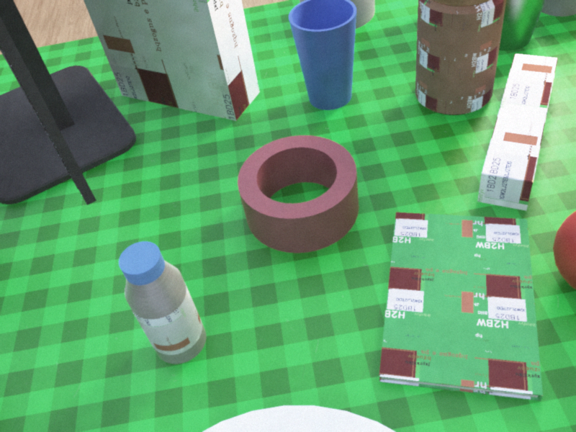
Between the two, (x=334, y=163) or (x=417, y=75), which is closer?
(x=334, y=163)

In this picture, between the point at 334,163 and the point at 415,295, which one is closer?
the point at 415,295

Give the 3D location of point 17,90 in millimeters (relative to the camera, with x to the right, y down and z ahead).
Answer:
(-360, -167, 797)

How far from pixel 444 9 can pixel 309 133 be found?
0.630ft

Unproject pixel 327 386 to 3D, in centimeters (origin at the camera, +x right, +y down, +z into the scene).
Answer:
(3.1, 13.2, 46.5)

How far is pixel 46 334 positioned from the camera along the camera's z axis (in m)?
0.533

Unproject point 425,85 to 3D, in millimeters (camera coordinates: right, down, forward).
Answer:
(149, -142, 649)

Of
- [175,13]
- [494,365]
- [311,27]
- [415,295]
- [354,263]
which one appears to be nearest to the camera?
[494,365]

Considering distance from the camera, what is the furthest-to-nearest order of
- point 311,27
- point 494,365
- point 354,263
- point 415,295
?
point 311,27 → point 354,263 → point 415,295 → point 494,365

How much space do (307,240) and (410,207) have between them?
0.110 m

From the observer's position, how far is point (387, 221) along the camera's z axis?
57.1 cm

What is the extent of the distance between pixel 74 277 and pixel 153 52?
0.275 meters

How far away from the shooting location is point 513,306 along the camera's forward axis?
1.578 feet

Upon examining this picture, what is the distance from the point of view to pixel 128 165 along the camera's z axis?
678 mm

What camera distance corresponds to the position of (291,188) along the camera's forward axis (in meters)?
0.618

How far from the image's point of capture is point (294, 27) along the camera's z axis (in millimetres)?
625

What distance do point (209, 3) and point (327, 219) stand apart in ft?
0.831

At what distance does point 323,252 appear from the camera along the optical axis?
1.823ft

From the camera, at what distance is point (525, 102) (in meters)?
0.603

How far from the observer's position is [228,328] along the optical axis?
51.3 centimetres

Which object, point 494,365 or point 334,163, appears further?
point 334,163

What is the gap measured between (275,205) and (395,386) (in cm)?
18.6

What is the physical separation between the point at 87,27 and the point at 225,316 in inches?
93.14
